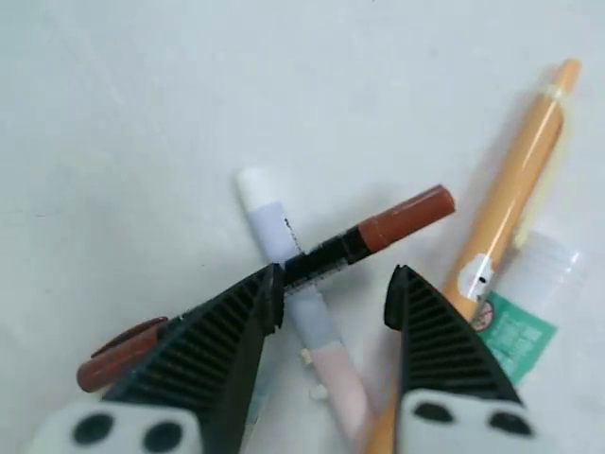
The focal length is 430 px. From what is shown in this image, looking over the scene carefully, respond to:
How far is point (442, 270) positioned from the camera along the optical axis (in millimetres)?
135

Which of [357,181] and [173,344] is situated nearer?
[173,344]

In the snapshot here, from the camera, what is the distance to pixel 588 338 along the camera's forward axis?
129mm

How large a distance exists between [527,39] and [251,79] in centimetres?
8.7

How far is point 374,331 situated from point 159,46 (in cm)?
12.2

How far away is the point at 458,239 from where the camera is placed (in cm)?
13.4

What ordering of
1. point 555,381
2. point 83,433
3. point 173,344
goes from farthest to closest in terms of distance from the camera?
point 555,381 > point 173,344 > point 83,433

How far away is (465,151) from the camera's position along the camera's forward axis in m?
0.133

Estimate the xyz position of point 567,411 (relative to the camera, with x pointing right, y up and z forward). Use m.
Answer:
(0.079, -0.056, 0.130)

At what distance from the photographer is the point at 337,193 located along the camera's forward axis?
0.459 feet

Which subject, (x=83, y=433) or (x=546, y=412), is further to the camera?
(x=546, y=412)

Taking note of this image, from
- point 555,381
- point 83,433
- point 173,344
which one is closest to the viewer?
point 83,433

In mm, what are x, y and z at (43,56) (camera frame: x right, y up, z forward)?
(-98, 63, 156)

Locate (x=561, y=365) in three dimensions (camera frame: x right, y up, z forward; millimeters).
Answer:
(77, -42, 130)

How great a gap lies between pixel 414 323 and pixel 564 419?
0.070 metres

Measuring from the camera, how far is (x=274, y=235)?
0.136 meters

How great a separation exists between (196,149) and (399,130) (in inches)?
2.71

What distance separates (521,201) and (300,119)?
7.3 cm

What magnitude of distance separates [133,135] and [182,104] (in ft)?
0.069

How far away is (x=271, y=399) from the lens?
145mm

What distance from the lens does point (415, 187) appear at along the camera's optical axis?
136mm

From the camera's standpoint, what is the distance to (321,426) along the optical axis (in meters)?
0.141
